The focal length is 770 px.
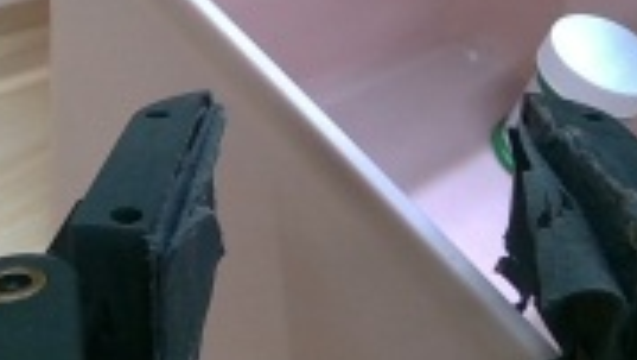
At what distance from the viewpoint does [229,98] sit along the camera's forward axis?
0.343 feet

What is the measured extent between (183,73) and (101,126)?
2.15 inches

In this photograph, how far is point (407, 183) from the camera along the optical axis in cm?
27.7

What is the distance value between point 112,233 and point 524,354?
0.143ft

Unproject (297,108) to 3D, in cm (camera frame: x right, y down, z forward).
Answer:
(-0.3, -0.9, 9.5)

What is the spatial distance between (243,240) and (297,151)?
0.084 ft

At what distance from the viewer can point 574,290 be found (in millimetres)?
77

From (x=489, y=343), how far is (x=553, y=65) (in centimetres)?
19.0

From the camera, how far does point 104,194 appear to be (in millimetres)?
75

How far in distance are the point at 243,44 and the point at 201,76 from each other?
1.5 cm

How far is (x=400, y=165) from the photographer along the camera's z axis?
0.282 metres

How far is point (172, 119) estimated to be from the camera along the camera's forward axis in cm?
9.0

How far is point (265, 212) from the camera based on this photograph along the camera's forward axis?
0.116 meters

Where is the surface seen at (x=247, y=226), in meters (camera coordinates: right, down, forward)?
(-0.011, 0.007, 0.121)

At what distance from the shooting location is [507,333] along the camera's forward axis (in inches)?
3.26

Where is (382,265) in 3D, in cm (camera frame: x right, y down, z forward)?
(0.9, 1.2, 10.9)

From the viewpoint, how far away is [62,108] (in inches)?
6.86
